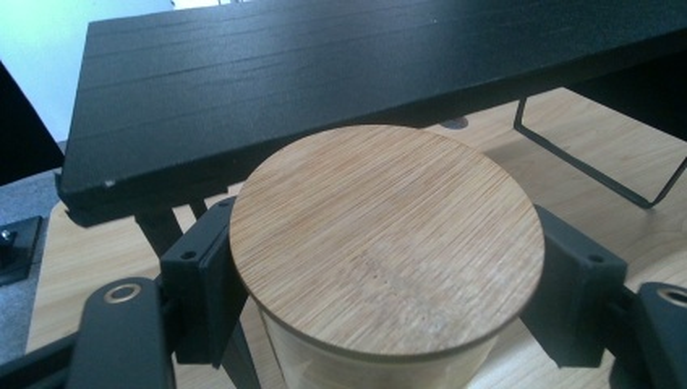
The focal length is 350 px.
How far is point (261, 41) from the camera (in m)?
0.20
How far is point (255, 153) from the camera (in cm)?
12.9
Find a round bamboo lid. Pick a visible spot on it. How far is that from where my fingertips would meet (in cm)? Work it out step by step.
Where the fingertips would meet: at (375, 214), depth ≈ 11.2 cm
Round bamboo lid: at (381, 211), depth ≈ 6.6 cm
Ahead = object depth - fingertip depth = 6.6 - 11.2 = -4.6 cm
Right of the fingertips ≈ -0.3 cm
Down from the fingertips ≈ -0.3 cm
Total distance = sqrt(ahead^2 + right^2 + down^2) = sqrt((-4.6)^2 + (-0.3)^2 + (-0.3)^2) = 4.6 cm
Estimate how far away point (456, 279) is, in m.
0.06
